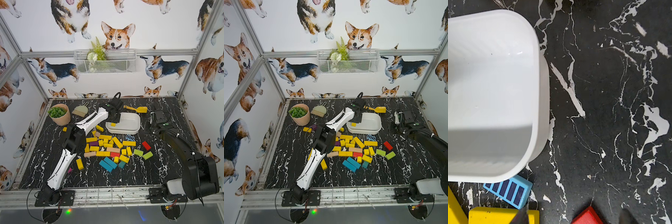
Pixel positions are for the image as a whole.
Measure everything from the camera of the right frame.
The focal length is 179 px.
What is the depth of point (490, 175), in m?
0.171
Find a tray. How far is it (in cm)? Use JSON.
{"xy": [481, 79], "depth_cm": 25.4}
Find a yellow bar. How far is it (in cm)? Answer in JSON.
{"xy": [492, 221], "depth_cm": 22.0}
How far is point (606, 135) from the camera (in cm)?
21.3
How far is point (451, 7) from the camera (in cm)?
28.7
